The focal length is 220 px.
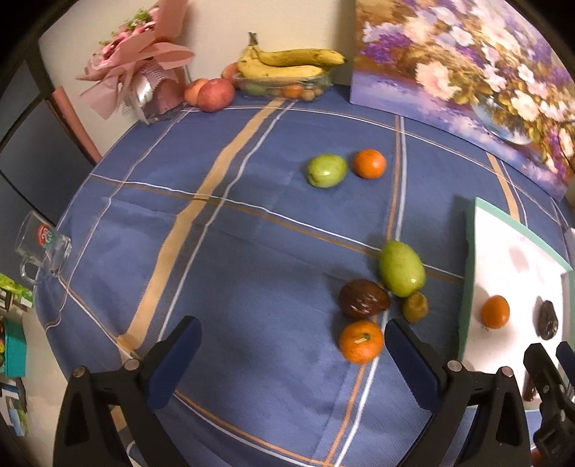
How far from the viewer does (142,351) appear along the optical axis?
176 millimetres

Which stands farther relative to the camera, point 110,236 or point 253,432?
point 110,236

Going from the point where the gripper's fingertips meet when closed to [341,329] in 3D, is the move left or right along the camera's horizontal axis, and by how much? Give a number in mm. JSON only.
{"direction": "right", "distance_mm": 44}

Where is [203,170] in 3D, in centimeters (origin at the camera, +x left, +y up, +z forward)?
(12.0, 11.4, 27.4)

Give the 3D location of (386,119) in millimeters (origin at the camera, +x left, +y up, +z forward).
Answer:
(-164, 230, 304)

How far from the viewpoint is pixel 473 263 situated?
0.16 meters

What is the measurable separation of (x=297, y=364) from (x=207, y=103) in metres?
0.45

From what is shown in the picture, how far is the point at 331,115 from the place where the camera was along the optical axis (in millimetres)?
311

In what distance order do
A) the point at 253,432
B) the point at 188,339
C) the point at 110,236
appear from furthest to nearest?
the point at 110,236 → the point at 253,432 → the point at 188,339

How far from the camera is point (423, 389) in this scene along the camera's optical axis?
6.1 cm

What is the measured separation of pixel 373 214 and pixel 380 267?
0.225 ft

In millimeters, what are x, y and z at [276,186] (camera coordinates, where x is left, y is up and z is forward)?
(17, 76, 249)

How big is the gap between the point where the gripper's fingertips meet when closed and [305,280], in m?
0.07

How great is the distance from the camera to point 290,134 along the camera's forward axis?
0.29m

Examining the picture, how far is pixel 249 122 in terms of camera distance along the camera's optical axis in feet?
1.04

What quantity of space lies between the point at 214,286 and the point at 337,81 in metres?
0.48

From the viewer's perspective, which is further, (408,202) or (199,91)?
(199,91)

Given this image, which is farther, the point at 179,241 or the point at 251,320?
the point at 179,241

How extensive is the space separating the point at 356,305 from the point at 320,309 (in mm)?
36

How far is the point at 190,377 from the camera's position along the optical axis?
0.543 ft

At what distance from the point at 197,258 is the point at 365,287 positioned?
0.17 m

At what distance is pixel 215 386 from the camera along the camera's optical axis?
6.38 inches

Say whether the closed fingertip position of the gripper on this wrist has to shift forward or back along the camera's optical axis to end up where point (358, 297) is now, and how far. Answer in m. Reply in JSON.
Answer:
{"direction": "forward", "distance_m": 0.032}

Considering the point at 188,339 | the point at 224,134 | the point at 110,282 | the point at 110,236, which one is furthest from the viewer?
the point at 224,134

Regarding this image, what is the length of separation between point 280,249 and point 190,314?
0.361 feet

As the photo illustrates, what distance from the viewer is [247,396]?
15.7cm

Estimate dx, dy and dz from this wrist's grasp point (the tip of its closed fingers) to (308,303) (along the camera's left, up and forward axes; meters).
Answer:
(-0.015, -0.010, 0.059)
